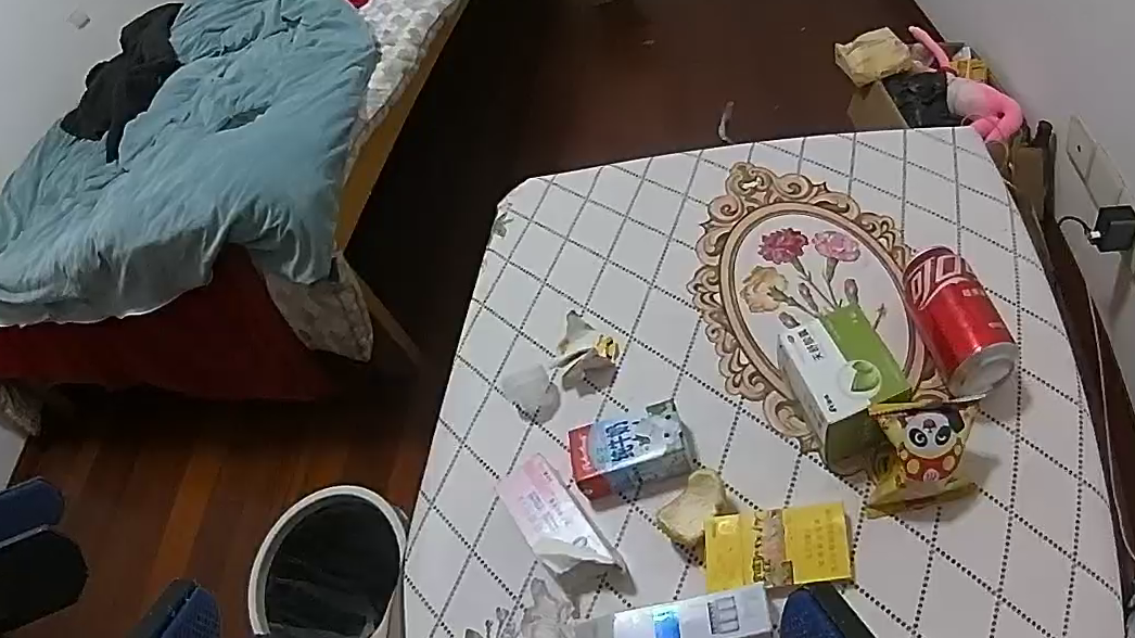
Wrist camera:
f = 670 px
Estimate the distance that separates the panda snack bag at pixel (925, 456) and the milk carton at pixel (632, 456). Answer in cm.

Estimated: 21.2cm.

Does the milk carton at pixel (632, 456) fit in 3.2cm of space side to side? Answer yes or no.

no

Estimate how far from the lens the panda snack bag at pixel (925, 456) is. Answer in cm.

37.1cm from the camera.

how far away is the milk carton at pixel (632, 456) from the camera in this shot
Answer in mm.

It's about 486mm away.

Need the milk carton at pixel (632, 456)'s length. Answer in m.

It comes to about 0.093m.

